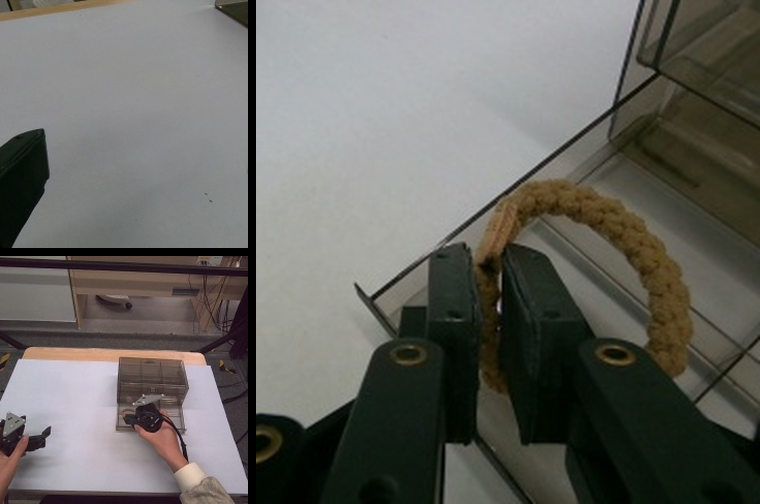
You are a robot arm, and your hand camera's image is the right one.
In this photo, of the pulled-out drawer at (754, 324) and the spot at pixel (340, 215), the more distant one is the spot at pixel (340, 215).
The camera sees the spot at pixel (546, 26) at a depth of 0.22 metres.
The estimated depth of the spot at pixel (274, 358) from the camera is 0.14 metres.
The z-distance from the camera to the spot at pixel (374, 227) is 0.17 metres.
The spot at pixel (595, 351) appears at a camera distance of 0.07 metres.
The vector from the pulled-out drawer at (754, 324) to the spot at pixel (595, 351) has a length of 0.10 metres.
